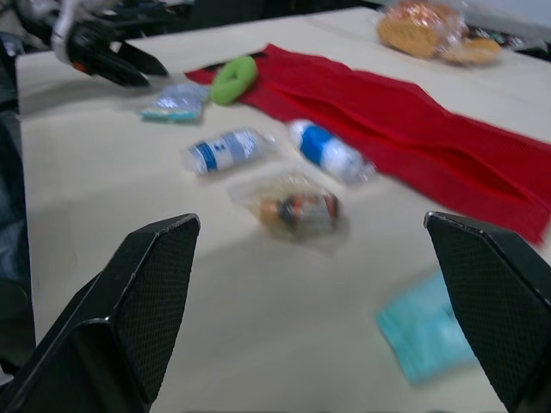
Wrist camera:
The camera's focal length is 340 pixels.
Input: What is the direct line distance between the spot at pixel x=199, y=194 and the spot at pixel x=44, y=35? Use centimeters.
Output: Around 32.0 cm.
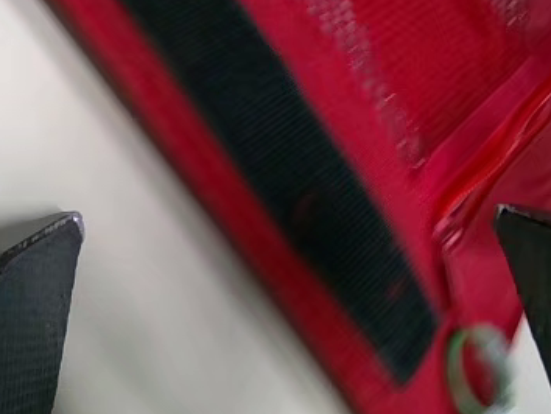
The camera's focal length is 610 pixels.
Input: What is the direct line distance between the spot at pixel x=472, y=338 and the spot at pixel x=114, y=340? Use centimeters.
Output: Around 8.0 cm.
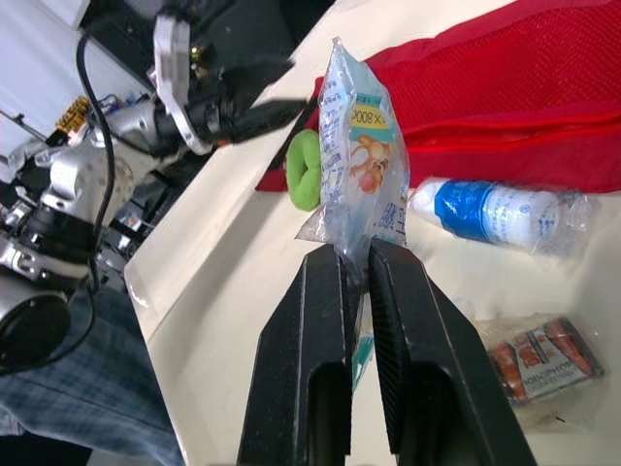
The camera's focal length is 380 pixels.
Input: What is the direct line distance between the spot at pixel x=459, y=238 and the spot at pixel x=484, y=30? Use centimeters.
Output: Around 21.4 cm.
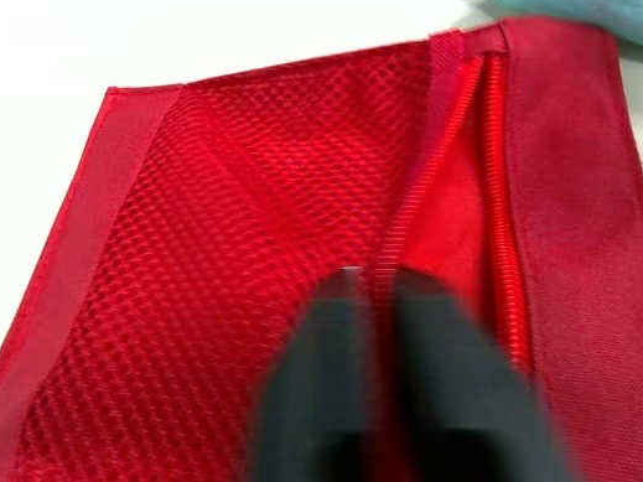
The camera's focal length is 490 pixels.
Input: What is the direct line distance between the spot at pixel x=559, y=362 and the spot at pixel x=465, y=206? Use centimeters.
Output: Around 4.0 cm.
